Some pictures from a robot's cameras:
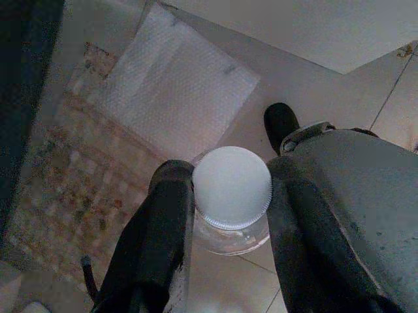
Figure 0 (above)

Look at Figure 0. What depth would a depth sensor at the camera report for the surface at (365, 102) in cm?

roughly 57.3 cm

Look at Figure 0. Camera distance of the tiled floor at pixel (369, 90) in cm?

roughly 56.8 cm

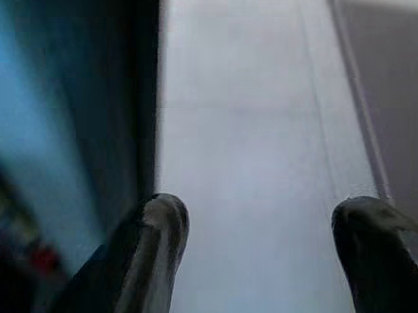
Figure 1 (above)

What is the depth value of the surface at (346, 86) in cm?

roughly 106.5 cm

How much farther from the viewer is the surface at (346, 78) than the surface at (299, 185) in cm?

roughly 19.5 cm

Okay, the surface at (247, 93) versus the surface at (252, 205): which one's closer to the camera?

the surface at (252, 205)

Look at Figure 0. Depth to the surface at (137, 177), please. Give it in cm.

roughly 66.6 cm

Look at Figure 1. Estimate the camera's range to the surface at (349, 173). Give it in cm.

roughly 91.4 cm

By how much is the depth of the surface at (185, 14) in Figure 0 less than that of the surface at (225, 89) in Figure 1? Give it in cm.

42.2 cm

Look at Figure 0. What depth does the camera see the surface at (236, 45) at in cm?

roughly 58.0 cm

